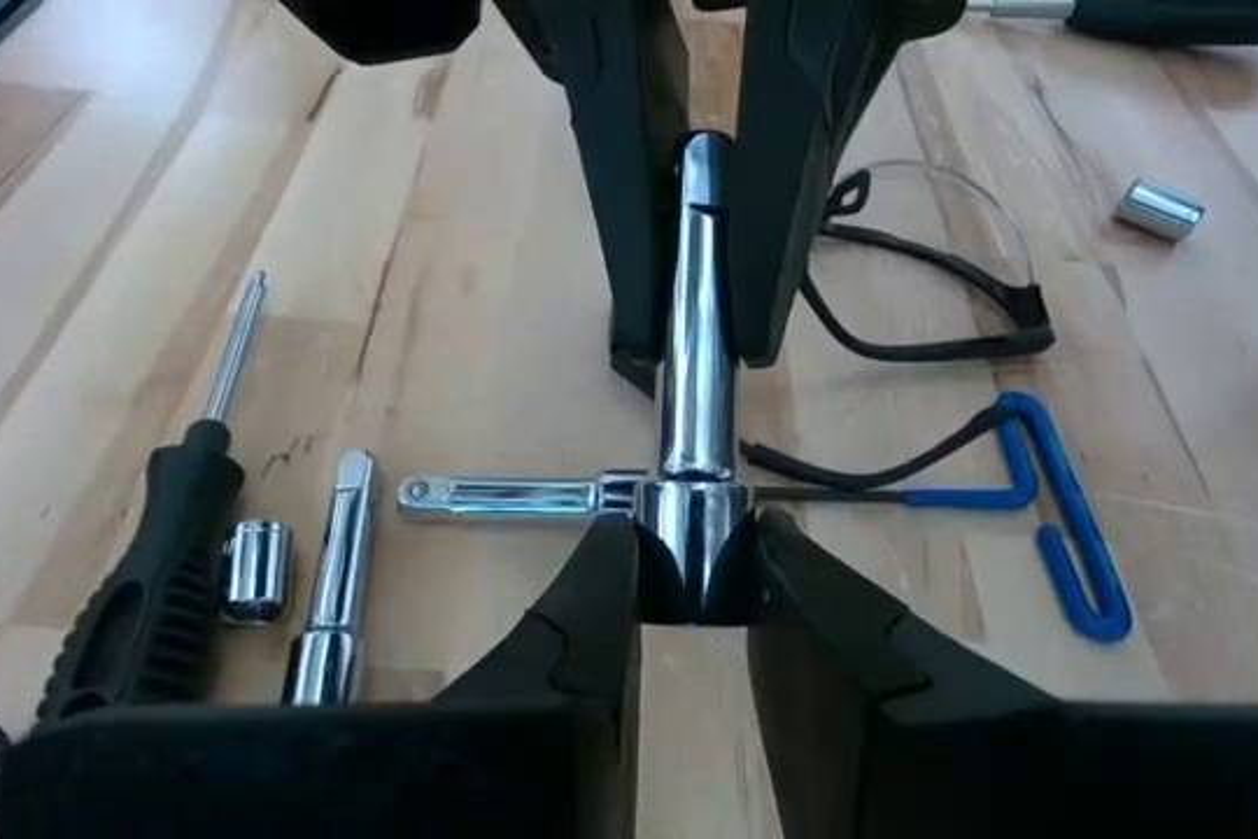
### In the real world, how long is the small silver metal cylinder at (x=257, y=551)? Give it in m.
around 0.024 meters

